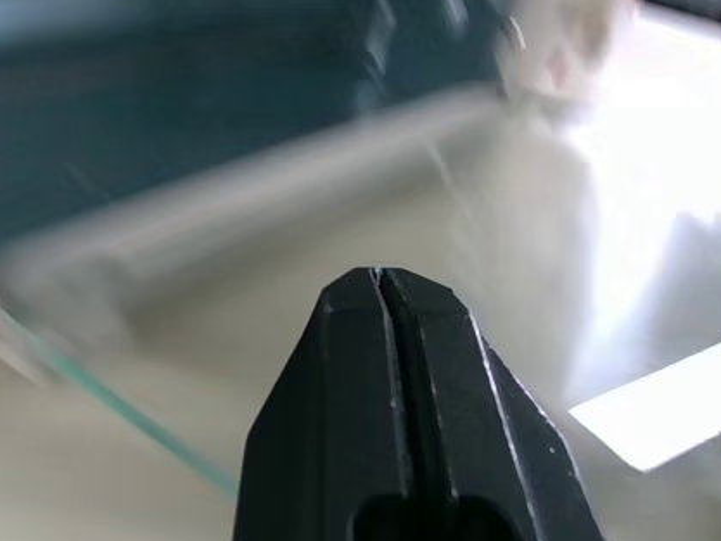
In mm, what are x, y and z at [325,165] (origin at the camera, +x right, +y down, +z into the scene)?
(-14, -42, 269)

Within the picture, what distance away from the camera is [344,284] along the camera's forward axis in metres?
0.086

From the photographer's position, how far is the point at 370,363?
0.071m

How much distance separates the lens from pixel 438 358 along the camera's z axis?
0.071m

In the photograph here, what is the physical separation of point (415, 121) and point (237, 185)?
0.365 feet

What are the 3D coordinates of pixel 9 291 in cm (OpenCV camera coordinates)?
(-9.4, 0.6, 17.9)

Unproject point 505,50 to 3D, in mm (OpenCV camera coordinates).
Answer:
(76, -115, 357)

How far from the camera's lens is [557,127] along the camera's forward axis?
1.326 ft

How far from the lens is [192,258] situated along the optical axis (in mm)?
226

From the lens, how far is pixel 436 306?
0.261 ft

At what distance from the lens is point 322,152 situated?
0.896 ft

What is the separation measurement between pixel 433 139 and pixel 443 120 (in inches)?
0.53

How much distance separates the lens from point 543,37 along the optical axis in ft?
1.168

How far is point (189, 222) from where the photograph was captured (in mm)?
216

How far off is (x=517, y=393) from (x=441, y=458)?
0.54 inches
